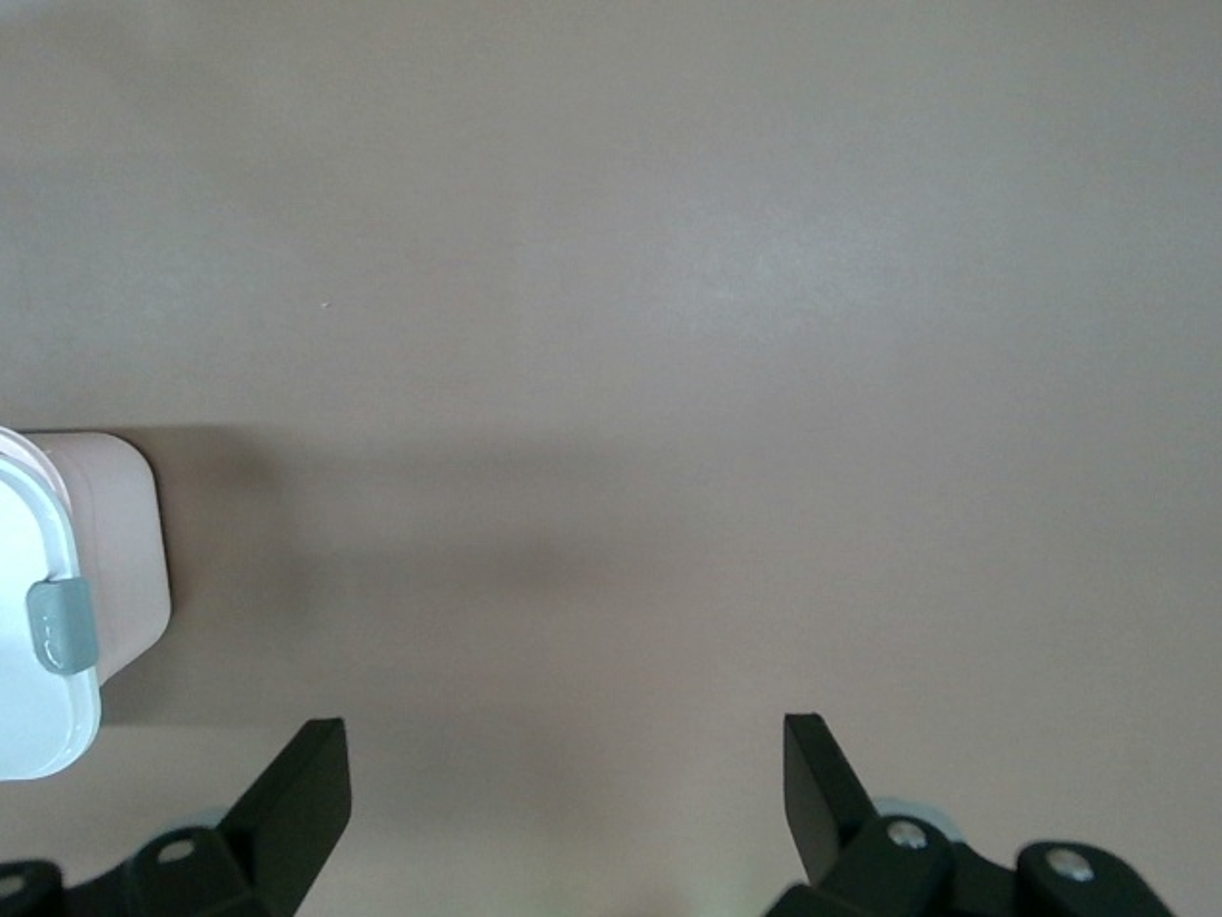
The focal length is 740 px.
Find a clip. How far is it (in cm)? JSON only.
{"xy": [60, 627], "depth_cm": 48.8}
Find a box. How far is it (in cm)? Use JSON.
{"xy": [115, 545], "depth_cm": 55.8}
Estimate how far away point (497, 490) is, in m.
0.623
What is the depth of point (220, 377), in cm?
61.9
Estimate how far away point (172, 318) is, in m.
0.612
